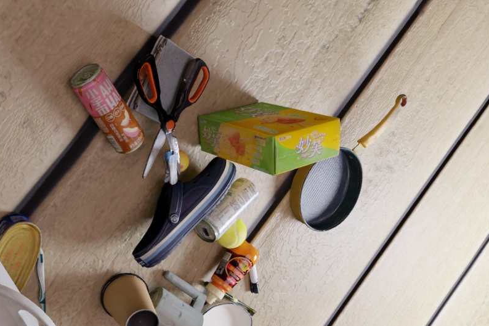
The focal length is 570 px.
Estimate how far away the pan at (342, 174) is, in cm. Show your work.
Edges: (399, 95), (330, 229)
Physical size ≈ 33.7 cm
Apparent size = √((399 − 330)² + (229 − 95)²) = 151 px
Distance from the camera = focal length × physical size / apparent size = 570 × 33.7 / 151 = 127.2 cm
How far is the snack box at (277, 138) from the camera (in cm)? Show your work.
Edges: (198, 124), (338, 153)
Physical size ≈ 25.7 cm
Apparent size = √((338 − 198)² + (153 − 124)²) = 143 px
Distance from the camera = focal length × physical size / apparent size = 570 × 25.7 / 143 = 102.4 cm
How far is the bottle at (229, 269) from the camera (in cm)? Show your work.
Edges: (255, 248), (206, 302)
Physical size ≈ 15.2 cm
Apparent size = √((255 − 206)² + (302 − 248)²) = 73 px
Distance from the camera = focal length × physical size / apparent size = 570 × 15.2 / 73 = 118.7 cm
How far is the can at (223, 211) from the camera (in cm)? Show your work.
Edges: (252, 181), (202, 239)
Physical size ≈ 14.7 cm
Apparent size = √((252 − 202)² + (239 − 181)²) = 77 px
Distance from the camera = focal length × physical size / apparent size = 570 × 14.7 / 77 = 108.8 cm
